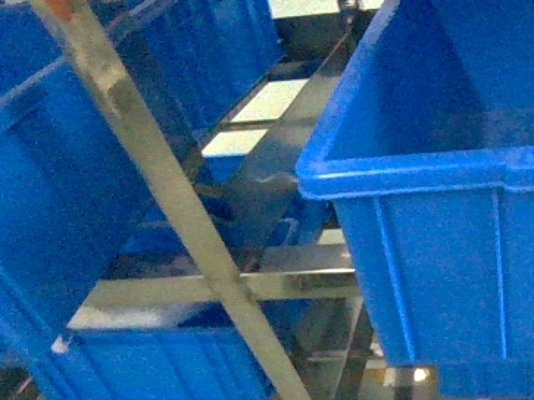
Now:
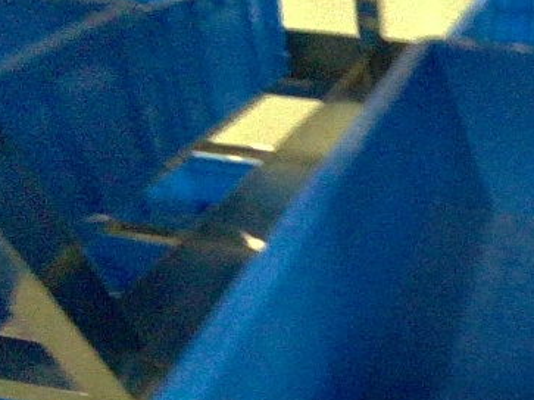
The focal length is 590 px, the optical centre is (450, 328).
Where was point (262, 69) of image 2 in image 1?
[262, 52]
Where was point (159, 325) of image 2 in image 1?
[244, 222]
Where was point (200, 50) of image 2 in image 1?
[215, 35]
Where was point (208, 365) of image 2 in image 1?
[329, 135]
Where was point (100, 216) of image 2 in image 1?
hidden
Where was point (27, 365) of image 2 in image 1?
[149, 266]
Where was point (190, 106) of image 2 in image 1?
[215, 83]
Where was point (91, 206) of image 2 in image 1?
hidden
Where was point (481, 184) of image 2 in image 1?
[472, 91]
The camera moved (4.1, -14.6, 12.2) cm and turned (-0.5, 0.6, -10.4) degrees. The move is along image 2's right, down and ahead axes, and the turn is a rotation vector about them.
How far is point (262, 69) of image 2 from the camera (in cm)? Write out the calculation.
Same point in image 1: (262, 52)
Lens distortion: small
Without the rotation = (262, 52) rotated by (0.5, -0.6, 10.4) degrees = (308, 15)
Parallax in y = 15 - 69 = -54 px
Pixels from centre = 15 - 328 = -313 px
Depth = (focal length * move down - pixels from centre * move ahead) / parallax = (590 * (-14.6) - (-313) * 12.2) / (-54) = (-8614 - (-3818.6)) / (-54) = -4795.4 / (-54) = 88.8 cm
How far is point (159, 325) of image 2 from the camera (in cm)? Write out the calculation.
Same point in image 1: (244, 222)
Lens distortion: small
Without the rotation = (244, 222) rotated by (0.5, -0.6, 10.4) degrees = (260, 180)
Parallax in y = 180 - 325 = -145 px
Pixels from centre = 180 - 328 = -148 px
Depth = (focal length * move down - pixels from centre * move ahead) / parallax = (590 * (-14.6) - (-148) * 12.2) / (-145) = (-8614 - (-1805.6)) / (-145) = -6808.4 / (-145) = 47.0 cm
